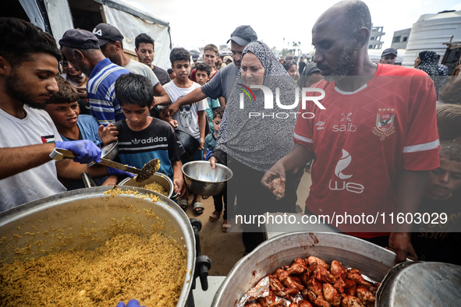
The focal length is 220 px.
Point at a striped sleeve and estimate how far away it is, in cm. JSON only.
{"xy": [422, 128], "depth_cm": 75.5}
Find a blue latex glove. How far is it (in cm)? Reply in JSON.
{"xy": [81, 150], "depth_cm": 74.1}
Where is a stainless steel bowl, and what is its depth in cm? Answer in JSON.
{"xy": [152, 179], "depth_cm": 114.3}
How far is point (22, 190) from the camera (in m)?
0.786
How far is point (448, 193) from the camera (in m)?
0.861
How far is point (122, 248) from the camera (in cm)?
75.2
